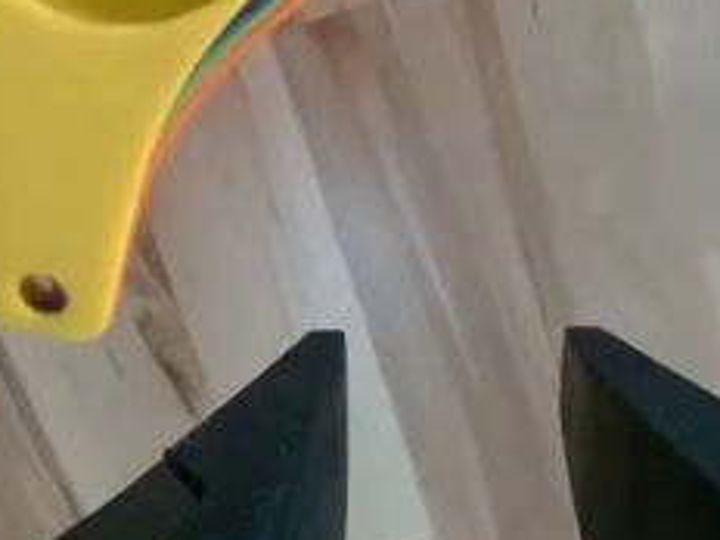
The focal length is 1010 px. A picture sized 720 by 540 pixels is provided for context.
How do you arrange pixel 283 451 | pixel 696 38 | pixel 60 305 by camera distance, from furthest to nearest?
pixel 696 38
pixel 60 305
pixel 283 451

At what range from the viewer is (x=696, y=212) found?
0.841 ft

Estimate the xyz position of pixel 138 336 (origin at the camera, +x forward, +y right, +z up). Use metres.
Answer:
(0.267, -0.058, -0.017)

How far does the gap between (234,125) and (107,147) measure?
64 mm

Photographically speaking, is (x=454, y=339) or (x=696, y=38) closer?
(x=696, y=38)

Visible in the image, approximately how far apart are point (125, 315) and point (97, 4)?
3.89 inches

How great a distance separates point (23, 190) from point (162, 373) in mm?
87

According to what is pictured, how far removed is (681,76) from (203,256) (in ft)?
0.423

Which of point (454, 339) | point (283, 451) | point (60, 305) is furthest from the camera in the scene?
point (454, 339)

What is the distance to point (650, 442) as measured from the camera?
80mm

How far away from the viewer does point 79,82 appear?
0.185 meters

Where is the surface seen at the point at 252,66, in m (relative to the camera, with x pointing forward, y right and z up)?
(0.247, -0.026, 0.051)

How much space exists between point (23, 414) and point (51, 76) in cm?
12.1

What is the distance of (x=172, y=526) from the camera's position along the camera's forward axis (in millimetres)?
65

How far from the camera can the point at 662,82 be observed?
0.811 feet

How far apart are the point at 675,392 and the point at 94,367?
8.12 inches

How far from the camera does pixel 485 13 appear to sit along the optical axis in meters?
0.243

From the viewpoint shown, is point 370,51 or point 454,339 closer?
point 370,51

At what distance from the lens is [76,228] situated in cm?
19.9

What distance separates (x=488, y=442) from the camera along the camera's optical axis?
0.275 metres

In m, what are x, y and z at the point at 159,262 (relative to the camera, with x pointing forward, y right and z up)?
(0.262, -0.052, 0.002)

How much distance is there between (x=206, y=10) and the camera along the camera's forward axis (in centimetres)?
18.1

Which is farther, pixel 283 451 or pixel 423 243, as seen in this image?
pixel 423 243
